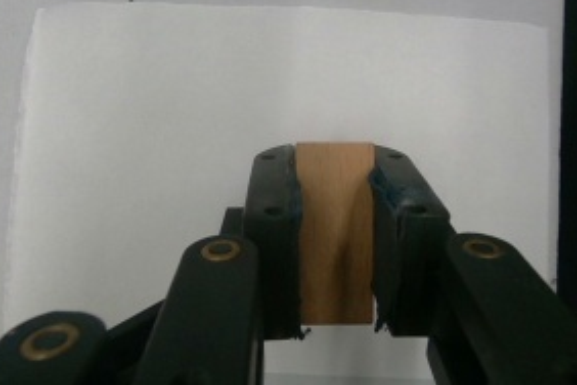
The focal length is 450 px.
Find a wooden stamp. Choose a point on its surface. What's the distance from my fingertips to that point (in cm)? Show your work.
Where the fingertips would meet: pixel (324, 194), depth ≈ 10.8 cm
Wooden stamp: pixel (334, 232), depth ≈ 9.0 cm
Forward = object depth - fingertip depth = 9.0 - 10.8 = -1.8 cm
Right of the fingertips ≈ 0.1 cm
Down from the fingertips ≈ 0.8 cm
Total distance = √(forward² + right² + down²) = √((-1.8)² + 0.1² + 0.8²) = 2.0 cm
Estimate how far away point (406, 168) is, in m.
0.09
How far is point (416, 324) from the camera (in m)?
0.08
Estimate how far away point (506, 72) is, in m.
0.13
